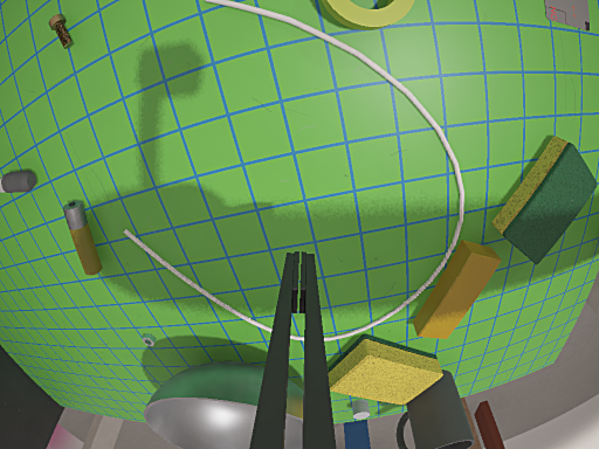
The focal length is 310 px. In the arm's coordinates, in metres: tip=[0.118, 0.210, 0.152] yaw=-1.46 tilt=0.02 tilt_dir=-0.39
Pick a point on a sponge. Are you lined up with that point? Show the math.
Sponge: at (383, 371)
Going straight down, the gripper lands at: (301, 205)
Offset right in the picture ≈ 0.083 m
Offset up in the picture ≈ -0.154 m
Picture right, in the arm's axes = (cos(yaw), sin(yaw)) = (cos(-1.46), sin(-1.46)) = (0.111, -0.994)
Picture up, in the arm's axes = (-sin(yaw), cos(yaw)) = (0.994, 0.111)
Move = offset right · picture right + offset up · picture up = 0.083 · (0.111, -0.994) + (-0.154) · (0.994, 0.111) = (-0.144, -0.100) m
Goal = tip + move = (0.118, 0.210) + (-0.144, -0.100) = (-0.026, 0.110) m
Length of the move = √((-0.144)² + (-0.100)²) = 0.175 m
Lined up (within 0.02 m)? 0.175 ≥ 0.02, so no
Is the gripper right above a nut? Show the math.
Nut: at (149, 339)
Going straight down, the gripper lands at: (301, 205)
Offset right in the picture ≈ -0.153 m
Offset up in the picture ≈ -0.155 m
Picture right, in the arm's axes = (cos(yaw), sin(yaw)) = (cos(-1.46), sin(-1.46)) = (0.111, -0.994)
Picture up, in the arm's axes = (-sin(yaw), cos(yaw)) = (0.994, 0.111)
Move = offset right · picture right + offset up · picture up = -0.153 · (0.111, -0.994) + (-0.155) · (0.994, 0.111) = (-0.171, 0.135) m
Goal = tip + move = (0.118, 0.210) + (-0.171, 0.135) = (-0.053, 0.345) m
Length of the move = √((-0.171)² + 0.135²) = 0.218 m
Lined up (within 0.02 m)? 0.218 ≥ 0.02, so no
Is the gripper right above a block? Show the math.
Block: at (456, 290)
Going straight down, the gripper lands at: (301, 205)
Offset right in the picture ≈ 0.128 m
Offset up in the picture ≈ -0.060 m
Picture right, in the arm's axes = (cos(yaw), sin(yaw)) = (cos(-1.46), sin(-1.46)) = (0.111, -0.994)
Picture up, in the arm's axes = (-sin(yaw), cos(yaw)) = (0.994, 0.111)
Move = offset right · picture right + offset up · picture up = 0.128 · (0.111, -0.994) + (-0.060) · (0.994, 0.111) = (-0.045, -0.134) m
Goal = tip + move = (0.118, 0.210) + (-0.045, -0.134) = (0.073, 0.076) m
Length of the move = √((-0.045)² + (-0.134)²) = 0.141 m
Lined up (within 0.02 m)? 0.141 ≥ 0.02, so no
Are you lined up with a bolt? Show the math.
Bolt: at (61, 29)
Going straight down, the gripper lands at: (301, 205)
Offset right in the picture ≈ -0.169 m
Offset up in the picture ≈ 0.137 m
Picture right, in the arm's axes = (cos(yaw), sin(yaw)) = (cos(-1.46), sin(-1.46)) = (0.111, -0.994)
Picture up, in the arm's axes = (-sin(yaw), cos(yaw)) = (0.994, 0.111)
Move = offset right · picture right + offset up · picture up = -0.169 · (0.111, -0.994) + 0.137 · (0.994, 0.111) = (0.117, 0.183) m
Goal = tip + move = (0.118, 0.210) + (0.117, 0.183) = (0.235, 0.393) m
Length of the move = √(0.117² + 0.183²) = 0.217 m
Lined up (within 0.02 m)? 0.217 ≥ 0.02, so no
